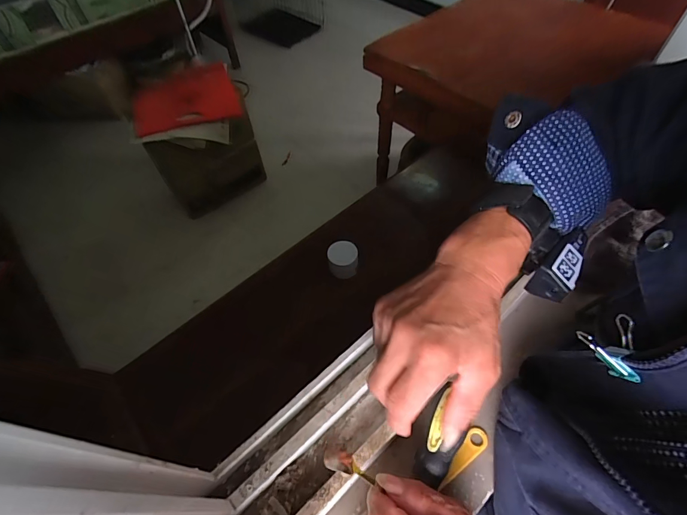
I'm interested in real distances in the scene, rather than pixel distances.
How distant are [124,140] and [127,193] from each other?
1.002ft

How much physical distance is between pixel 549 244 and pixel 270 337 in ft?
2.040

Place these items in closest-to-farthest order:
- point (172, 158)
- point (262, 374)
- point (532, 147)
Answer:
1. point (532, 147)
2. point (262, 374)
3. point (172, 158)

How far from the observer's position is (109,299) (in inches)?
61.60

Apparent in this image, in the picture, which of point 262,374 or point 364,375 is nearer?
point 364,375

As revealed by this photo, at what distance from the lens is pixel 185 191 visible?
5.253 ft

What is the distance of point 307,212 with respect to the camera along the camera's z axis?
1.887 metres

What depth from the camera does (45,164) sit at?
1.835 m

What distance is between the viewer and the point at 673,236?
0.205m

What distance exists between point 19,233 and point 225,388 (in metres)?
1.593

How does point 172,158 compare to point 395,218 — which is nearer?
point 395,218

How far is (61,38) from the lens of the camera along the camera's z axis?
71.94 inches

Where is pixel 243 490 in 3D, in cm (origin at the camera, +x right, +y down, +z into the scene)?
(-7.7, 17.9, 27.8)

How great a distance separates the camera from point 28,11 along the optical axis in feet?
5.509

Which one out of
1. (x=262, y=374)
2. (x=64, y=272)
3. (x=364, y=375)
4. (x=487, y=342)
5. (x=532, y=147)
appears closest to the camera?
(x=487, y=342)

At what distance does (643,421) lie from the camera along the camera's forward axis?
222 millimetres

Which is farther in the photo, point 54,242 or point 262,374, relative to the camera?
point 54,242

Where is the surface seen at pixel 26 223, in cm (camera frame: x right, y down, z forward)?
(-149.8, -16.0, 171.2)

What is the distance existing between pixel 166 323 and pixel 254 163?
799mm

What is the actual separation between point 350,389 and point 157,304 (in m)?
1.426

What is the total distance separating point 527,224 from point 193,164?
1.459 metres

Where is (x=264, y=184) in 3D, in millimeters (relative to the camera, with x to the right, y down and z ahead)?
(-395, -362, 1805)

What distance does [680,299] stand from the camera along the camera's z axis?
0.649 ft
